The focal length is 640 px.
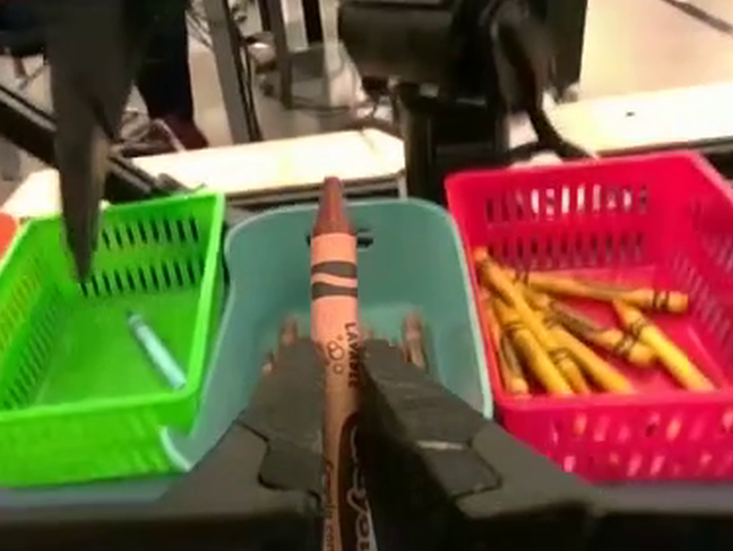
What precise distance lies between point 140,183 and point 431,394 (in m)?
0.29

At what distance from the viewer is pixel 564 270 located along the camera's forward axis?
1.116 ft

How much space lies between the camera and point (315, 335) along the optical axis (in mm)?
108

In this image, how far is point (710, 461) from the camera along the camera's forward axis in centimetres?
22.5

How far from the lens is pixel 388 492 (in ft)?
0.28

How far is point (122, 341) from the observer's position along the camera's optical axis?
1.048 ft

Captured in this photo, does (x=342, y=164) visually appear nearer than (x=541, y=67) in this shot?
No

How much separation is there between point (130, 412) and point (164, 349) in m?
0.09

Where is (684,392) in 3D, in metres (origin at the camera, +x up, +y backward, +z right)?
(-0.034, -0.201, 0.091)

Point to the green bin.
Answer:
(54, 347)

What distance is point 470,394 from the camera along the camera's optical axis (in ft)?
0.73

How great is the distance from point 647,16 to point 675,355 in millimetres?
3396

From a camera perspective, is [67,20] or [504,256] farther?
[504,256]

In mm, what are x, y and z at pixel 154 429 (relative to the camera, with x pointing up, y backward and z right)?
(-56, -225, -77)

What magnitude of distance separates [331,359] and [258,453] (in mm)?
37

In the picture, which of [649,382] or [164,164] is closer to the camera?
[649,382]

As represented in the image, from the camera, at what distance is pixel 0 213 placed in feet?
1.09

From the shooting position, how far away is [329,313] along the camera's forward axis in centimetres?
10.8

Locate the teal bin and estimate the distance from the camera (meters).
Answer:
(407, 244), 0.306 meters
